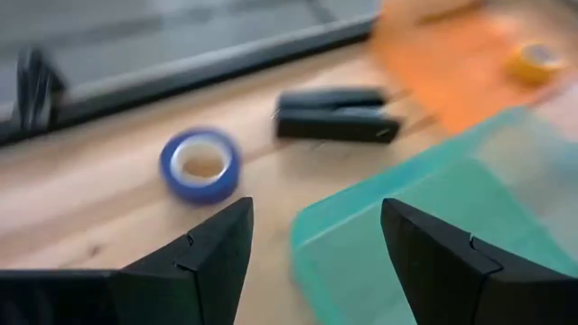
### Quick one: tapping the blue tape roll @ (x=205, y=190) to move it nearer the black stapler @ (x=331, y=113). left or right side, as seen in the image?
left

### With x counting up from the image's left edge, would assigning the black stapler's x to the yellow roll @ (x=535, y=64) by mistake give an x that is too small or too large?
too small

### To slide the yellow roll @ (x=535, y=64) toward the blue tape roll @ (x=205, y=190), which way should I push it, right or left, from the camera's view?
left

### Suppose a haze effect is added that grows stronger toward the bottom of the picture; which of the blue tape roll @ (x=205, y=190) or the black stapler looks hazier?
the blue tape roll

